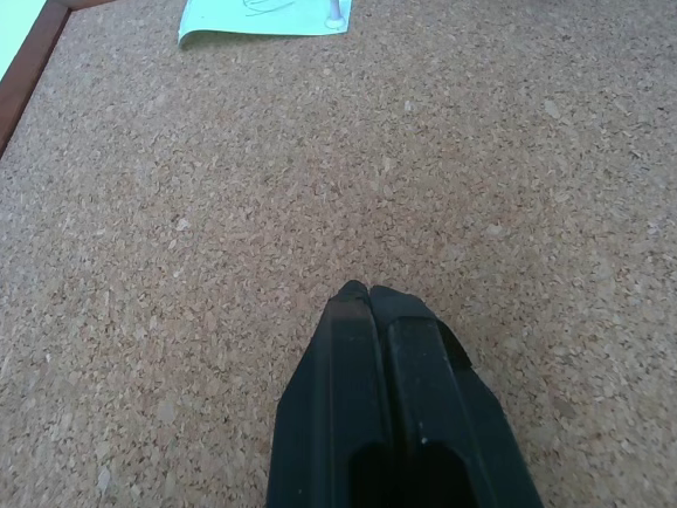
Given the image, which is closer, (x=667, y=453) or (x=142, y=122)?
(x=667, y=453)

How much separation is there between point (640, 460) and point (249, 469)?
2.92 inches

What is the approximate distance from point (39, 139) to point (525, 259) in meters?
0.18

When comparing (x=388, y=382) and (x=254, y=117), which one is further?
(x=254, y=117)

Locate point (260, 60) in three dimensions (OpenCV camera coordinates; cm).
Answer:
(-3.0, -7.4, 17.7)

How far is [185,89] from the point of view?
0.574 feet

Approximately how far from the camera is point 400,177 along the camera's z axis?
0.13m

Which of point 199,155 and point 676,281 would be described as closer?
point 676,281

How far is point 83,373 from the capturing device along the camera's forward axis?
113 millimetres

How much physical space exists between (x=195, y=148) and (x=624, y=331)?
5.22 inches

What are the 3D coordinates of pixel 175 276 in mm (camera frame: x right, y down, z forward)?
(-44, 6, 125)

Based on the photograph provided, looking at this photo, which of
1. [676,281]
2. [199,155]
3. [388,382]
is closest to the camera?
[388,382]

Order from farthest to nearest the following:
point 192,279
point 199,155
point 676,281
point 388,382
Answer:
point 199,155
point 192,279
point 676,281
point 388,382

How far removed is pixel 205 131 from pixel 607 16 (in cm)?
14.0

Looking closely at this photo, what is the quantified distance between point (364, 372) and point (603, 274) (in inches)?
2.68

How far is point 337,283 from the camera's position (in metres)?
0.11

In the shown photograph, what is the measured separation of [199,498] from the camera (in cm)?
9.2

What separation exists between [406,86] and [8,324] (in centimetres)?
13.9

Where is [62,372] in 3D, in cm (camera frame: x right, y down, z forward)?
(-7.0, 3.0, 11.4)

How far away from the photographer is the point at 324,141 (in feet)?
0.47

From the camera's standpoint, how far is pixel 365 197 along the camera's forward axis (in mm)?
128

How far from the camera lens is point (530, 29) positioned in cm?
15.7

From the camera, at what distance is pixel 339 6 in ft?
0.62
